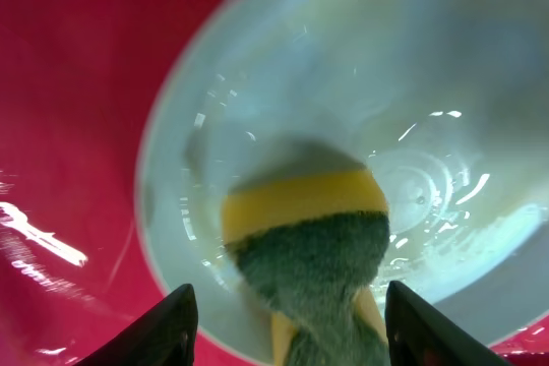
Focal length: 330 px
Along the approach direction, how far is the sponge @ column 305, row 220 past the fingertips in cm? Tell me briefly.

1.7 centimetres.

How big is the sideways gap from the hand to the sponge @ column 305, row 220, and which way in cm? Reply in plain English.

0.5 centimetres to the right to line up with the sponge @ column 305, row 220.

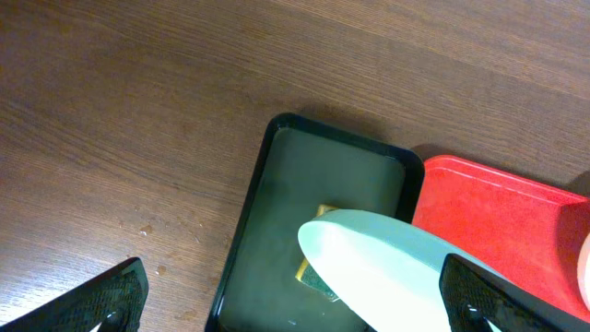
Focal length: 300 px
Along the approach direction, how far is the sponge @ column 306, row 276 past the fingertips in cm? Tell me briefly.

18.1 centimetres.

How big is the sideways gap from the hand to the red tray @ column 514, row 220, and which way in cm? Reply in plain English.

28.4 centimetres to the right to line up with the red tray @ column 514, row 220.

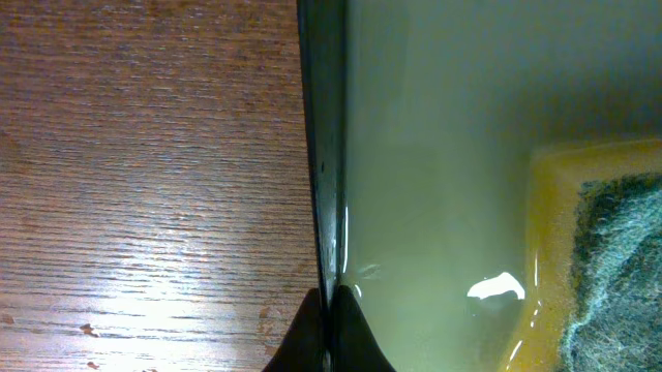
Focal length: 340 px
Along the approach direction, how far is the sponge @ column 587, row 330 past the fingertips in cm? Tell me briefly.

1.1 centimetres.

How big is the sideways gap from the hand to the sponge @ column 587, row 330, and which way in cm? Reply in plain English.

9.0 centimetres to the right to line up with the sponge @ column 587, row 330.

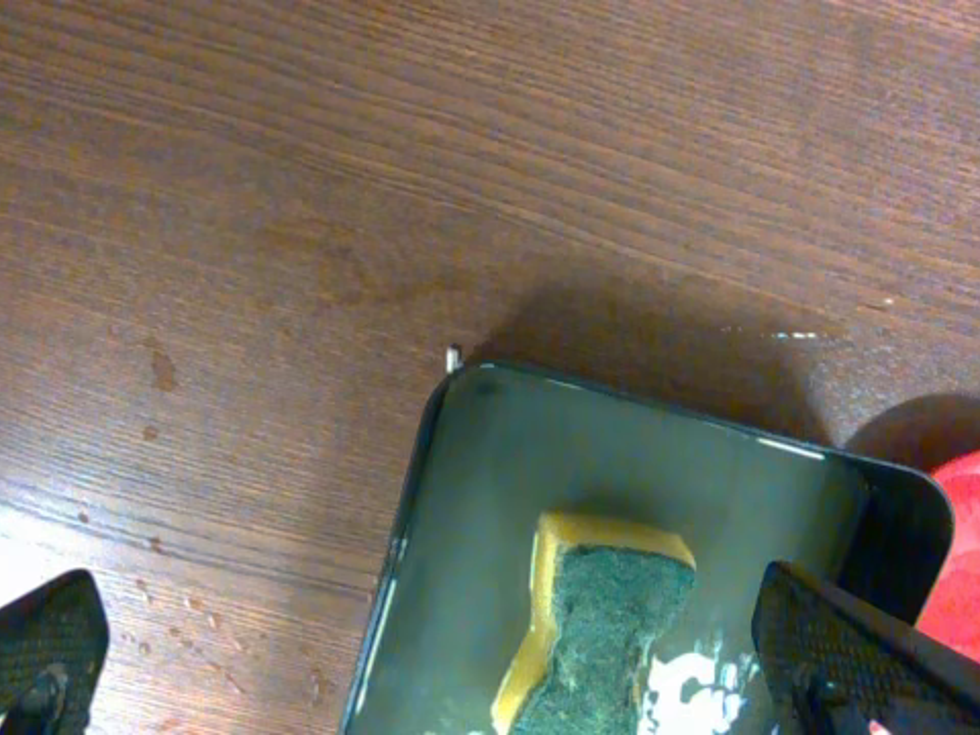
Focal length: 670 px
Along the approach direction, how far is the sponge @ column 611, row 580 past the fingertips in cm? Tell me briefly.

11.1 centimetres.

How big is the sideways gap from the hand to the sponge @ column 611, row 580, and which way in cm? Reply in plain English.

6.5 centimetres to the right to line up with the sponge @ column 611, row 580.

